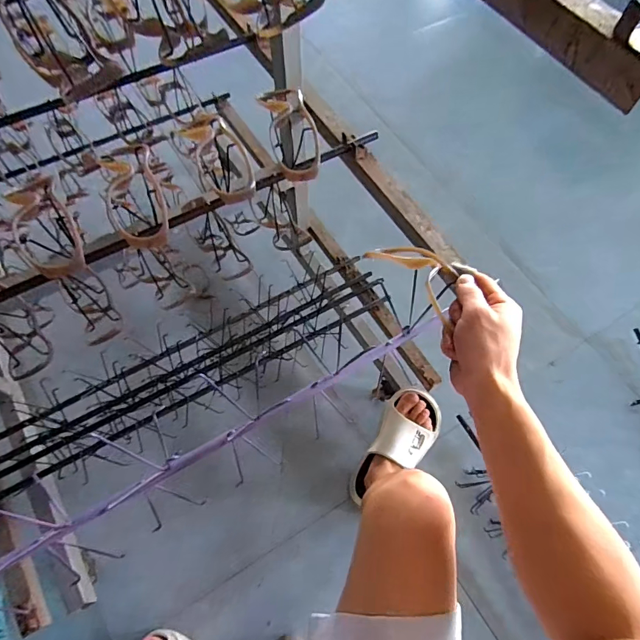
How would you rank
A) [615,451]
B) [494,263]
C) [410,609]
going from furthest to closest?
[494,263], [615,451], [410,609]

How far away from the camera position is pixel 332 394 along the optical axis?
2.795 ft

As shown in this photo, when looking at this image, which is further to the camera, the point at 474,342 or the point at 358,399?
the point at 358,399

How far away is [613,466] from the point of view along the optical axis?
811mm

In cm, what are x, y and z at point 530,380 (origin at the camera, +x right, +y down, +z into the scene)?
(48.5, 14.0, 92.6)

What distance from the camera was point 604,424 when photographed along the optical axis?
2.744 ft

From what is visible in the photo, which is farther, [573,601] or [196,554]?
[196,554]

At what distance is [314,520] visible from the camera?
0.755 meters

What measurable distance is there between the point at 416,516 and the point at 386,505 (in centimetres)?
2.9

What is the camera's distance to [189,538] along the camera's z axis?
73.5 centimetres

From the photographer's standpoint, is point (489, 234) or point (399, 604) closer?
point (399, 604)

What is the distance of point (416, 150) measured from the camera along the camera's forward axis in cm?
120.4

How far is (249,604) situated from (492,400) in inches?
24.59

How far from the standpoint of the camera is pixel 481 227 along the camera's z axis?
42.34 inches

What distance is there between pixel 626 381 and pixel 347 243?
0.687m

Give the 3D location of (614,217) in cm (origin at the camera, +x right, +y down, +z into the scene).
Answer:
(78.6, -27.0, 110.2)

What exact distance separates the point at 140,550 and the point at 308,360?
0.441 metres

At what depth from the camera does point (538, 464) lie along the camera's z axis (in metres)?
0.307

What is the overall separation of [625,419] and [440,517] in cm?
69.8

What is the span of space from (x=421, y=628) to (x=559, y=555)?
13.4 cm

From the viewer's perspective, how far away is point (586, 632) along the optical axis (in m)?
0.261

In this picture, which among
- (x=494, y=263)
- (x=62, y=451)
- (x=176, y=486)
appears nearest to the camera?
(x=62, y=451)

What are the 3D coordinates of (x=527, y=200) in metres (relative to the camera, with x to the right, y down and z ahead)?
(0.595, -0.336, 1.199)
